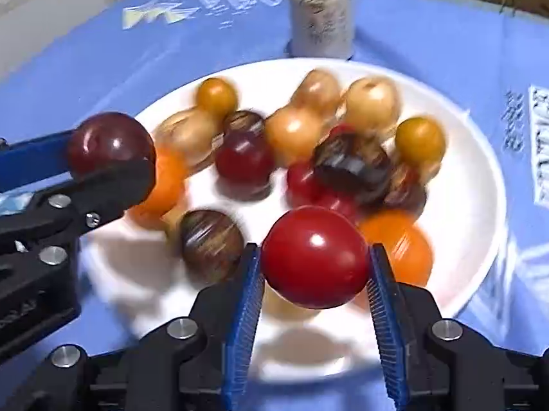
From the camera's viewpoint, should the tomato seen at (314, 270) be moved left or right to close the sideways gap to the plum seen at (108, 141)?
left

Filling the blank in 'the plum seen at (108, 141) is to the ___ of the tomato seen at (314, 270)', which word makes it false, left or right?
right

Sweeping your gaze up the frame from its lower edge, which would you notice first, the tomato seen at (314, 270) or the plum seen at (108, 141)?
the tomato

